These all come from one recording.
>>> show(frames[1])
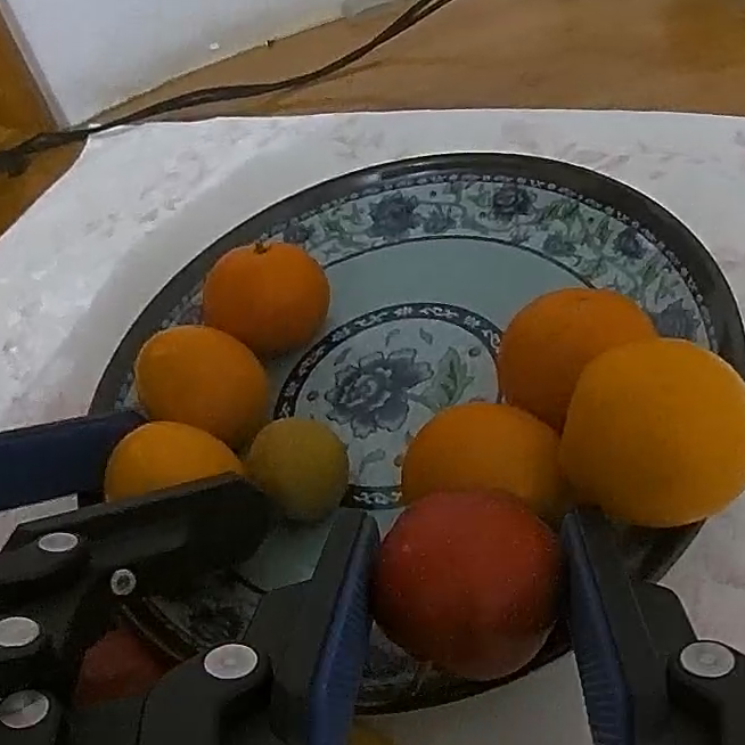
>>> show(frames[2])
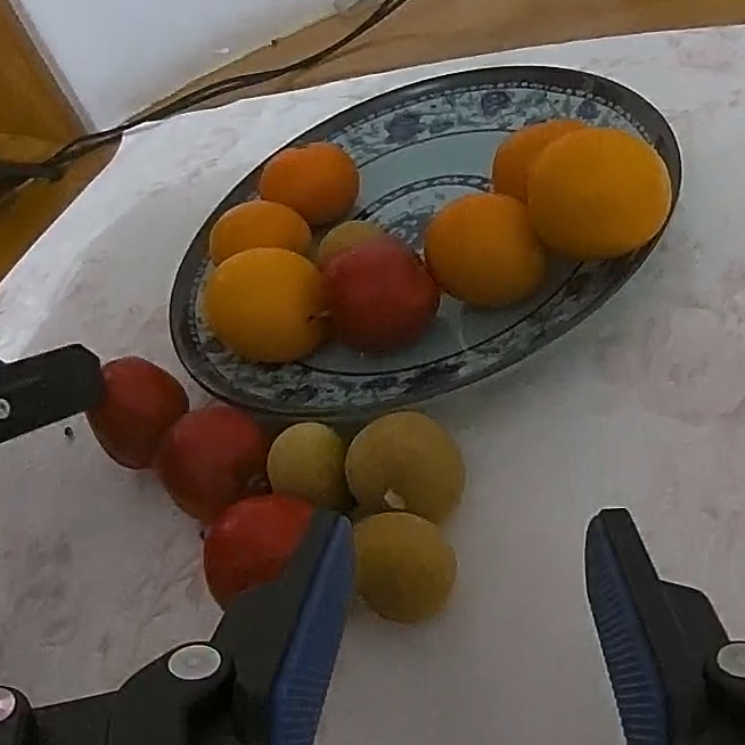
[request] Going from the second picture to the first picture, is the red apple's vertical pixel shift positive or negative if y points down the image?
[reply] Positive.
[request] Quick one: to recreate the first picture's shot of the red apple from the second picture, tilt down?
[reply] No.
